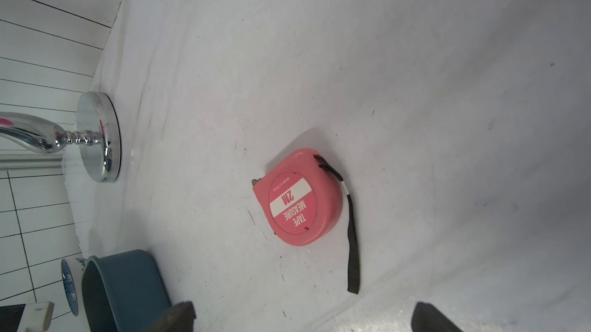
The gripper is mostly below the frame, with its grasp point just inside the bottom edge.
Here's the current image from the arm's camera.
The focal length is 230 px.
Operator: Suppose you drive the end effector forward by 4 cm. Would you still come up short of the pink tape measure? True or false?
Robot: true
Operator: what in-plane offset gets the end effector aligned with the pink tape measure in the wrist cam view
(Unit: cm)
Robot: 0.6 cm to the left and 1.4 cm up
